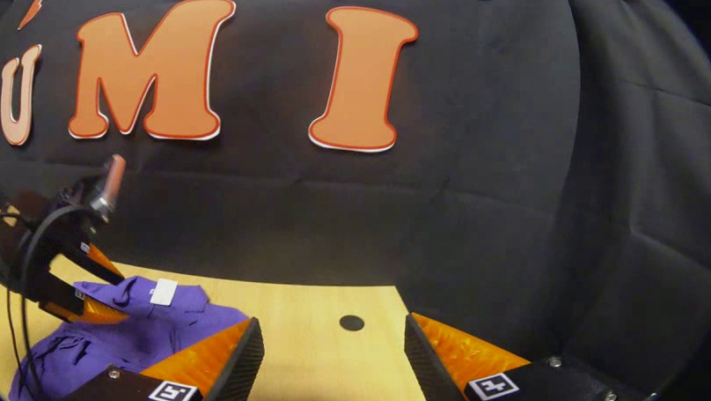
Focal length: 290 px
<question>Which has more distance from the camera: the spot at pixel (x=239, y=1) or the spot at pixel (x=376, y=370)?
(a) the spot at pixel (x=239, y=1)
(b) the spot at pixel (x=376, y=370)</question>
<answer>b</answer>
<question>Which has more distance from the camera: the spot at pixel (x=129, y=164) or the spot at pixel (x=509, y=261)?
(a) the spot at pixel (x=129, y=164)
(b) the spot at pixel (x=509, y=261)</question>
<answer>b</answer>
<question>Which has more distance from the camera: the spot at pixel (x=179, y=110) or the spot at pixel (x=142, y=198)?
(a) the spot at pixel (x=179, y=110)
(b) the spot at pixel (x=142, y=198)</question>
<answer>b</answer>
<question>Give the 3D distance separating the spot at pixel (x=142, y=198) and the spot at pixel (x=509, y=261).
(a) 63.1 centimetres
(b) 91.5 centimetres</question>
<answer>b</answer>
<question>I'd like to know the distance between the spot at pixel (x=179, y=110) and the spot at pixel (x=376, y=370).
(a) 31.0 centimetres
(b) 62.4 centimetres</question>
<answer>b</answer>
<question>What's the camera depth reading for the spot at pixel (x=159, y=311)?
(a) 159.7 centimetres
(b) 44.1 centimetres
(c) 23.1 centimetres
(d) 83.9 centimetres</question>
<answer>b</answer>
